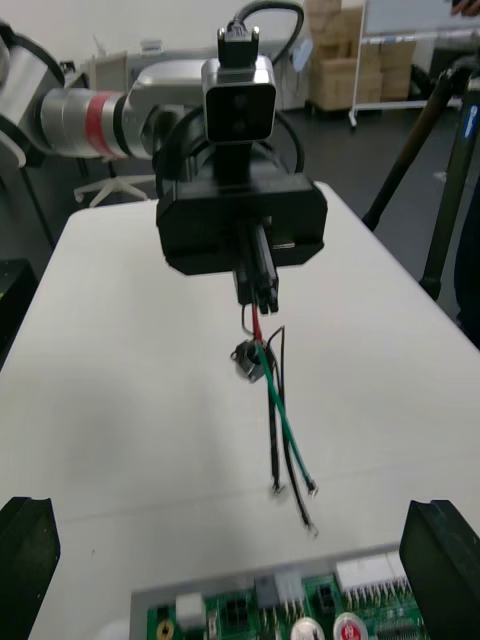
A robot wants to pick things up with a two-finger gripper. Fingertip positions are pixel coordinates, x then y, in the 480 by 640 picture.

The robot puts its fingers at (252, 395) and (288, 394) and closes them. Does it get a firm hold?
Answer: Yes

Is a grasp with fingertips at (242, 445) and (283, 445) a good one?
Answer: No

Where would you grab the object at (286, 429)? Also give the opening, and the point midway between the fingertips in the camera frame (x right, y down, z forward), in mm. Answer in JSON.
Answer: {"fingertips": [[260, 381], [288, 393]], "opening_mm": 29, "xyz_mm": [36, 60, 358]}

